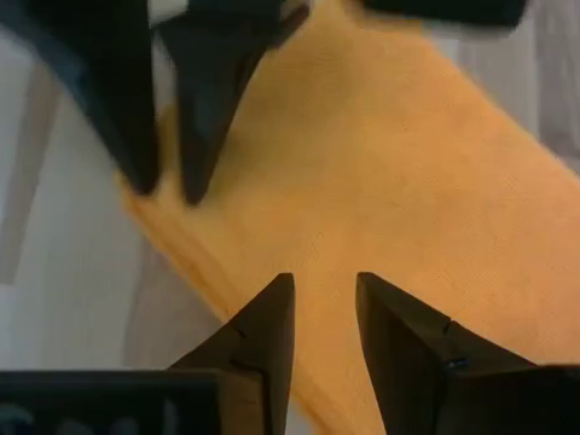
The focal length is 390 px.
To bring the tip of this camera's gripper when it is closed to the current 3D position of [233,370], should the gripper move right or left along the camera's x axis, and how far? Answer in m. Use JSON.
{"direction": "left", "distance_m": 0.018}

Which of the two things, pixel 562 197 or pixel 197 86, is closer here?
pixel 197 86

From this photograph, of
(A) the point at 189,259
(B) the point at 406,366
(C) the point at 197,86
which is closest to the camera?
(B) the point at 406,366

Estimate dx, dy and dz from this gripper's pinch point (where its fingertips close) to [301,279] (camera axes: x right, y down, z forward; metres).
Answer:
(-0.005, 0.005, 0.044)

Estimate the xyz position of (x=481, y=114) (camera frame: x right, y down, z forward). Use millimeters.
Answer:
(88, -47, 180)

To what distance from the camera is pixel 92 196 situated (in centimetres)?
15.2

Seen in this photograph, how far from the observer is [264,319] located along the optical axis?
7.4cm

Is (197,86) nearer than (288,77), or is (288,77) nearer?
(197,86)

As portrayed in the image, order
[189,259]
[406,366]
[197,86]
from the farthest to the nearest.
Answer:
[189,259] → [197,86] → [406,366]

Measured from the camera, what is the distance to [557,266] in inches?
6.57

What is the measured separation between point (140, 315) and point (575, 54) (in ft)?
0.799

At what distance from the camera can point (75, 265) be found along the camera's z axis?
14.6 cm

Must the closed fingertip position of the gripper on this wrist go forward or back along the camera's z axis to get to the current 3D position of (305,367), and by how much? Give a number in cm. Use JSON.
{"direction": "forward", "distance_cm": 3.8}

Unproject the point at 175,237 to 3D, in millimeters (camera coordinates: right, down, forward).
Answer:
(-45, 8, 153)

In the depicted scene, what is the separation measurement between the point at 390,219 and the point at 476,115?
0.217 feet

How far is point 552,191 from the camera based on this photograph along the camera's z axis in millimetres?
175

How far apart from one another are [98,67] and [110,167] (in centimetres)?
5.6

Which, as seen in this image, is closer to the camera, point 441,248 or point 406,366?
point 406,366

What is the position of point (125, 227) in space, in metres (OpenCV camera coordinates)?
(-0.064, 0.004, 0.152)

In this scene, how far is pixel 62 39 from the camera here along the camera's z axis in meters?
0.102

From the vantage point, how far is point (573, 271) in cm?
16.7

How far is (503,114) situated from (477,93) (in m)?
0.015

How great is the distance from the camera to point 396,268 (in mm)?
159

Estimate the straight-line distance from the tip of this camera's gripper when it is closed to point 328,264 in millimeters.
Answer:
48

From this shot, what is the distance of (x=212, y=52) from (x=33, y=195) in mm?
92

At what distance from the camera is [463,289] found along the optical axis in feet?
0.526
